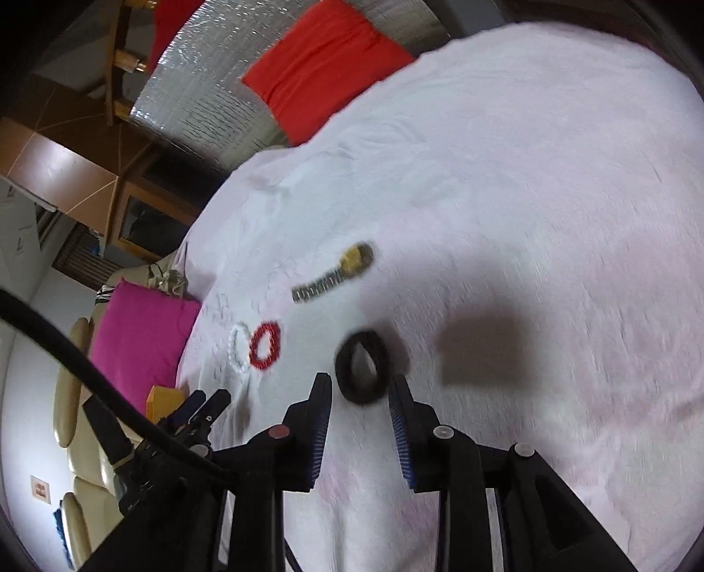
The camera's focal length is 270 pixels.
depth to the surface at x=547, y=329	10.3 cm
depth to the surface at x=142, y=222	78.0 cm
depth to the surface at x=286, y=452	7.3 cm
